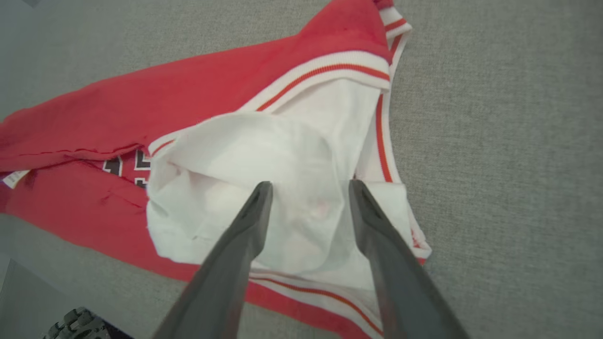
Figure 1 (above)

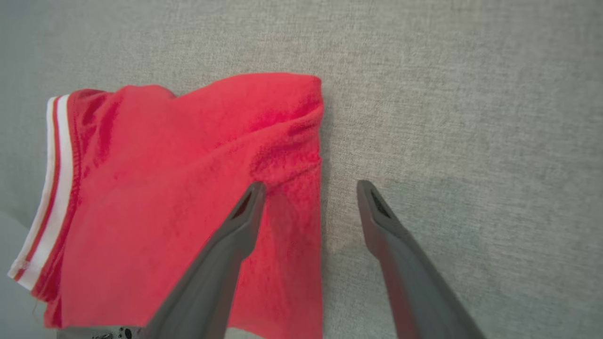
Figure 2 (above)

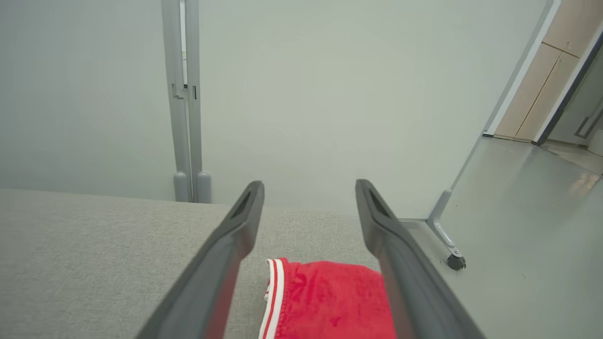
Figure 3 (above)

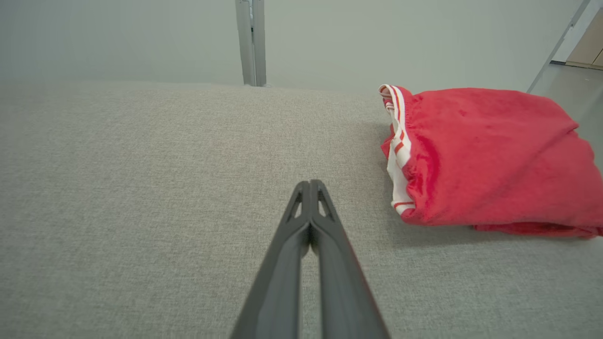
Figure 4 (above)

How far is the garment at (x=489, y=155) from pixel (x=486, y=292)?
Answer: 106 millimetres.
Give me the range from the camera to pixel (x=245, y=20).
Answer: 583 millimetres.
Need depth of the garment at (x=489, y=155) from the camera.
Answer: 184 millimetres.
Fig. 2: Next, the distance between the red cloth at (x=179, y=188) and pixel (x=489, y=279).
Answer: 192 millimetres.
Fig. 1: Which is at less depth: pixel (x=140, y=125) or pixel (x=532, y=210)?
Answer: Pixel (x=532, y=210).
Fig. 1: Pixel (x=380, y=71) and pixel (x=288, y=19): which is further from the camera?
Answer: Pixel (x=288, y=19).
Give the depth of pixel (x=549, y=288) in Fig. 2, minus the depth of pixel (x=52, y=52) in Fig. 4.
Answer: -480 millimetres.
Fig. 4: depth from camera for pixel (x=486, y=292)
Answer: 166 millimetres.
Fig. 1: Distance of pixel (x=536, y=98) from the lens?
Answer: 123 millimetres.
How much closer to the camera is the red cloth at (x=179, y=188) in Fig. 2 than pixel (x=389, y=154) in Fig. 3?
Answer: 558 millimetres.
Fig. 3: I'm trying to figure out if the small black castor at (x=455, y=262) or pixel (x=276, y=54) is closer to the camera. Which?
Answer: Pixel (x=276, y=54).
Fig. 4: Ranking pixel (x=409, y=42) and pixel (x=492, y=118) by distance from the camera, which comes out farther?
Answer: Pixel (x=409, y=42).
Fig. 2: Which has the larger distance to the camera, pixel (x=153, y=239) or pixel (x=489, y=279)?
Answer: Pixel (x=153, y=239).
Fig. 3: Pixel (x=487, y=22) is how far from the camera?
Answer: 547 millimetres.
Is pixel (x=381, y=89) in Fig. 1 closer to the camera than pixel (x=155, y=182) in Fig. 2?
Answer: Yes.
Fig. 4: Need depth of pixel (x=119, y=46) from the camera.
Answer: 593 millimetres.
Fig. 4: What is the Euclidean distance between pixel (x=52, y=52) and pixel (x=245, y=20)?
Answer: 529 millimetres.
